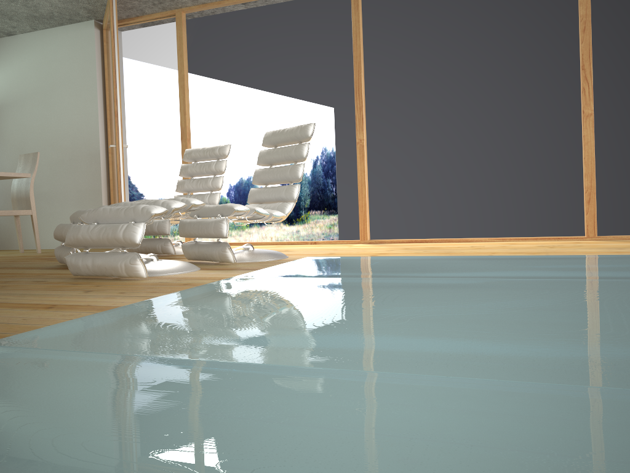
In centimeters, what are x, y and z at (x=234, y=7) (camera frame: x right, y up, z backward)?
(-80, 211, -542)

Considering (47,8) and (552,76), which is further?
(47,8)

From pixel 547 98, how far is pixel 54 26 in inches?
202

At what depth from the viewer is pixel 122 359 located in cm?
128

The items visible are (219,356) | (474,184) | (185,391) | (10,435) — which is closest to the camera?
(10,435)

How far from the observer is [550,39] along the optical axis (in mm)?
4444

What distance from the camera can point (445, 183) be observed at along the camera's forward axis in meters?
4.77

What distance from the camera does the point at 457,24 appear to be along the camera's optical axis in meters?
4.69

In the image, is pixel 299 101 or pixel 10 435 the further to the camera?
pixel 299 101

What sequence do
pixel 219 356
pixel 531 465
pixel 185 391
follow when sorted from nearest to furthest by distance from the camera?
pixel 531 465 → pixel 185 391 → pixel 219 356

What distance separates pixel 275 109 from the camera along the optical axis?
17.4ft

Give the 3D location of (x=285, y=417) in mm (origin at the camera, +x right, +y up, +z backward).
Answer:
(-47, -319, -883)

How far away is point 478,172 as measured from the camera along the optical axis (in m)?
4.67

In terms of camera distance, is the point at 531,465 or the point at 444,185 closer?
the point at 531,465

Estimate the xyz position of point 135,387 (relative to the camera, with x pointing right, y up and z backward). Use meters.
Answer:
(-0.35, -0.33, -1.07)

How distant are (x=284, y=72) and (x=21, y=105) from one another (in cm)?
320

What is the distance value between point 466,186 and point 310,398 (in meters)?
4.01

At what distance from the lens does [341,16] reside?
5.05 metres

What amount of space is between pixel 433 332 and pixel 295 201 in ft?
8.27

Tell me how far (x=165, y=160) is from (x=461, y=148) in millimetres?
19283

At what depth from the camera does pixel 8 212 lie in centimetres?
520

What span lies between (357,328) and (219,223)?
81.2 inches

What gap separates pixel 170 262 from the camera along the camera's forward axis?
319 cm
